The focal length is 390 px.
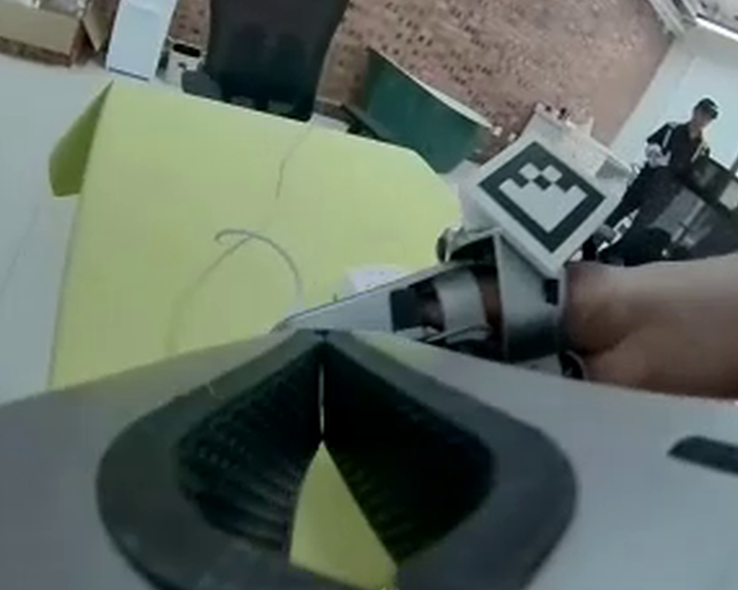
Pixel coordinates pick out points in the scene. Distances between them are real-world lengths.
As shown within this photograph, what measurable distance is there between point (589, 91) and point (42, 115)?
15.813 feet

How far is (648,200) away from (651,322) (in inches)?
74.09

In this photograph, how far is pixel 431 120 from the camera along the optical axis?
96.73 inches

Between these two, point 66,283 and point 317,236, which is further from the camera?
point 317,236

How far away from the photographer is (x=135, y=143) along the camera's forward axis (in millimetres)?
369

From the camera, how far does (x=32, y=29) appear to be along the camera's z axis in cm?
121.5

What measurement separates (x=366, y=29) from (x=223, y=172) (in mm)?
2547

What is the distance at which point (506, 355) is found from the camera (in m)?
0.189

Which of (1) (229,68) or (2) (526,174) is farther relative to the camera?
(1) (229,68)

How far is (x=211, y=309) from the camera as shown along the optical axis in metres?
0.306

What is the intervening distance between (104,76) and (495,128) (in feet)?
11.070

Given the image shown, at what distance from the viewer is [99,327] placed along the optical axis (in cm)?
24.3

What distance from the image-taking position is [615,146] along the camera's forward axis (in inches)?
172.27

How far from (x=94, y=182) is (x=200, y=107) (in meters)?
0.249

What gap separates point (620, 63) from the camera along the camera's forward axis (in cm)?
354.5

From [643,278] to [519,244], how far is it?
0.234 feet

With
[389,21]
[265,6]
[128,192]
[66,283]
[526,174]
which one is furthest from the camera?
[389,21]

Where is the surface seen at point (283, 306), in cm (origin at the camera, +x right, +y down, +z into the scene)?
(-7.4, 1.2, 35.0)

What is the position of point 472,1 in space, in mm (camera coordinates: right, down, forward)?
(889, -2168, 2407)

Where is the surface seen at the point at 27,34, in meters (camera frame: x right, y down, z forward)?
(-1.748, -1.169, 1.221)

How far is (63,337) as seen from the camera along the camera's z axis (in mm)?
224

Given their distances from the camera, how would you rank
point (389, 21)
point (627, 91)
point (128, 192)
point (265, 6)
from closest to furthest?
point (128, 192), point (265, 6), point (389, 21), point (627, 91)

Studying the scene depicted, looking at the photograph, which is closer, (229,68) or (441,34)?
(229,68)
